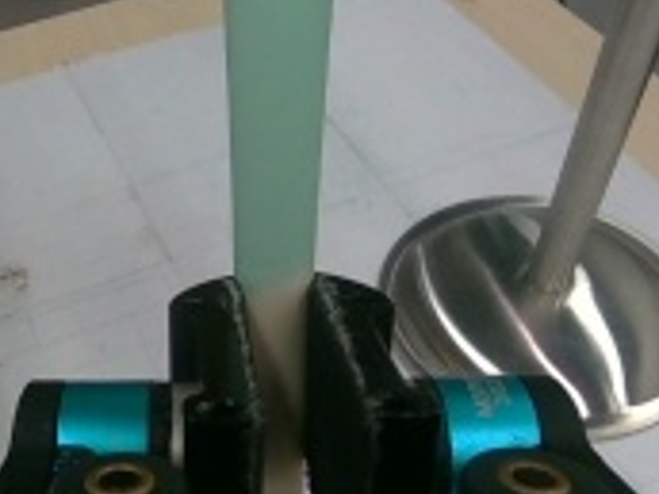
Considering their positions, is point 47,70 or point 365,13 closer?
point 47,70

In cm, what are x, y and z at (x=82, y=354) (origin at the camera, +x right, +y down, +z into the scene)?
(-11.6, 5.0, 37.6)

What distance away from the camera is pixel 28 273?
16.17 inches

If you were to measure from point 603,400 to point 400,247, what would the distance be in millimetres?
119

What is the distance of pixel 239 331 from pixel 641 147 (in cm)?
46.2

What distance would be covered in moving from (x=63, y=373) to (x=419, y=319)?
167mm

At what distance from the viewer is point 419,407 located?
0.252ft

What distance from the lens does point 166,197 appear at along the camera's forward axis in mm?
455

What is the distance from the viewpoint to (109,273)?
0.413 meters

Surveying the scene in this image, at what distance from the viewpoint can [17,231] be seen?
0.431 meters

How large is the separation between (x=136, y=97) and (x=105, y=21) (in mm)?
116

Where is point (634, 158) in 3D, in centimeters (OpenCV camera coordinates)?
(16.4, -4.7, 50.0)

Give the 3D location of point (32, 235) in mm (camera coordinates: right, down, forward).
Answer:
(-159, -7, 430)

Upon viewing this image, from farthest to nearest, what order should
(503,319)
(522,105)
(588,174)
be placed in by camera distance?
(522,105) > (503,319) > (588,174)

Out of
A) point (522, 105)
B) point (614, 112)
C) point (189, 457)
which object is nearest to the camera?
point (189, 457)

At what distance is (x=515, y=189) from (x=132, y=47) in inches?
11.01

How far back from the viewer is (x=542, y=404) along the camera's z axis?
86 mm

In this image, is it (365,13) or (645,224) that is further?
(365,13)

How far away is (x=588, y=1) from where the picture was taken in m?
1.876

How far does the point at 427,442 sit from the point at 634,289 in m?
0.359

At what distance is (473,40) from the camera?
571 millimetres

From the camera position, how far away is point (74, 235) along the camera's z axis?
1.414 ft

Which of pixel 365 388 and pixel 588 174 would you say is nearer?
pixel 365 388
